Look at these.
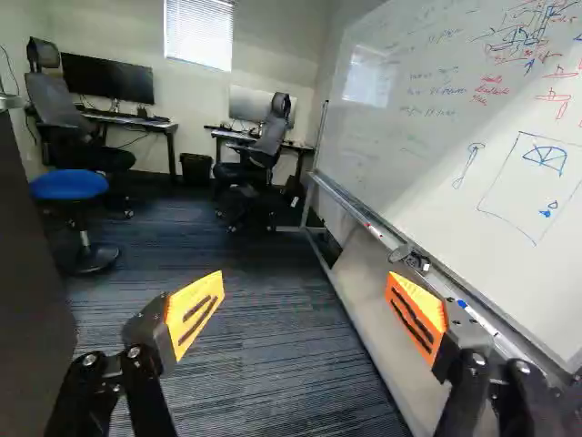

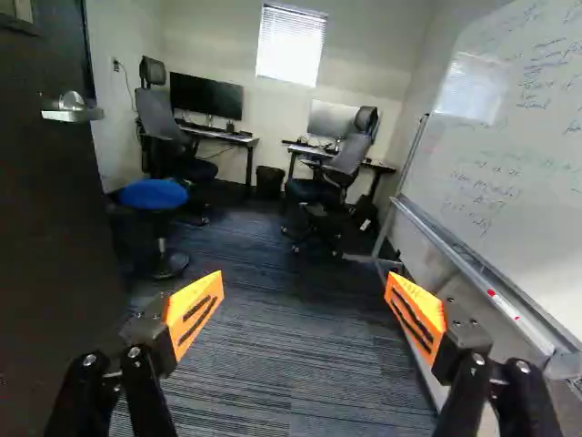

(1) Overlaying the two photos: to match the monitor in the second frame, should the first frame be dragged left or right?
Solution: Right.
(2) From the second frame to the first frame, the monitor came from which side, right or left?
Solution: Right.
